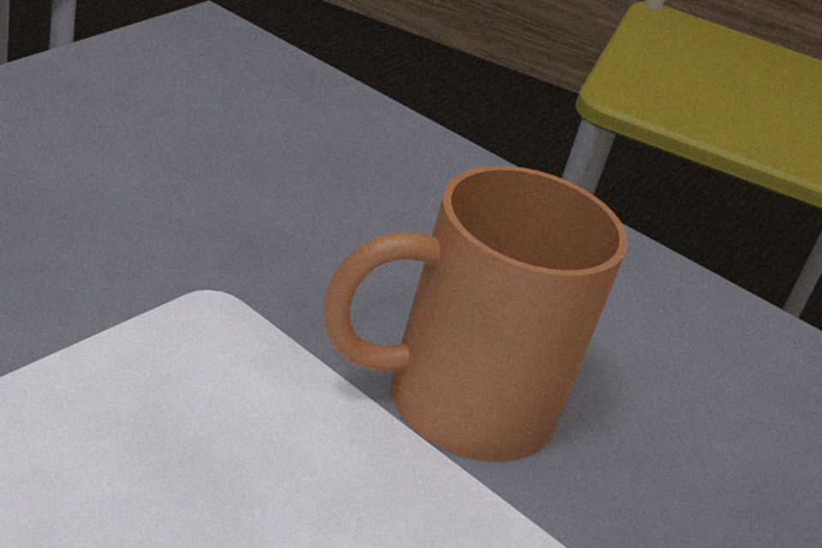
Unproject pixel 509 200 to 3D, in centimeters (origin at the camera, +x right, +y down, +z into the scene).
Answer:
(3.9, -2.9, 48.5)

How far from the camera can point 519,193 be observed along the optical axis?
483 mm

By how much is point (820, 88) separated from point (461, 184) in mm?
1399

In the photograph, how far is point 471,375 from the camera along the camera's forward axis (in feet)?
1.49

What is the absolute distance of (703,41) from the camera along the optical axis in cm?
177.3

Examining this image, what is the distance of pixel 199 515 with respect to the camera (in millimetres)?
422

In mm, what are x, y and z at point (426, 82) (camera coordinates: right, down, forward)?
(32, -388, 2513)

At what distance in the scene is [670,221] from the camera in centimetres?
227.7

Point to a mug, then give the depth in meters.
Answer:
[490,309], 0.436 meters

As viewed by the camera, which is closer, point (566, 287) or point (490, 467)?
point (566, 287)

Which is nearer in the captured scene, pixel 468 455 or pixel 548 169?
pixel 468 455

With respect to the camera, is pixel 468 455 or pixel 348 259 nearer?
pixel 348 259

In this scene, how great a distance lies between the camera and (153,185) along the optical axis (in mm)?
577

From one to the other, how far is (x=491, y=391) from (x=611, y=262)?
6.5cm

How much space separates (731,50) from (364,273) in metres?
1.45

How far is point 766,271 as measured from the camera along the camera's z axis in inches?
87.04

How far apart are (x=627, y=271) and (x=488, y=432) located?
6.83 inches

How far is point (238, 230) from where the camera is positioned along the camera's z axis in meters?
0.56
